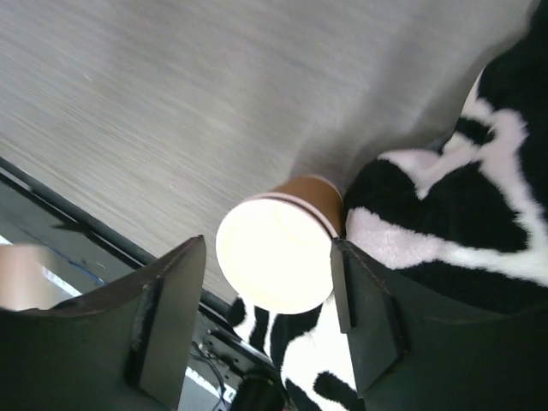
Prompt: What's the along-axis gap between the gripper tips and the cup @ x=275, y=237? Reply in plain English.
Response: 5.5 centimeters from the fingertips.

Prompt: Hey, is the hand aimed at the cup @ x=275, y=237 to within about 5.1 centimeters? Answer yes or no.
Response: No

